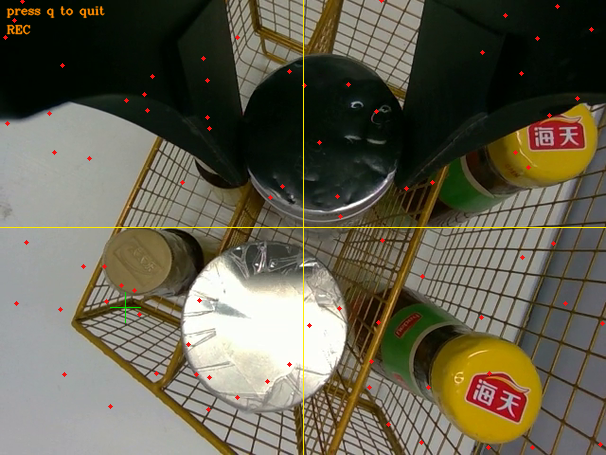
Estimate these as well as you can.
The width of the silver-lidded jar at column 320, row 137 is 55 mm.
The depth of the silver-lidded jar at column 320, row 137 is 120 mm.
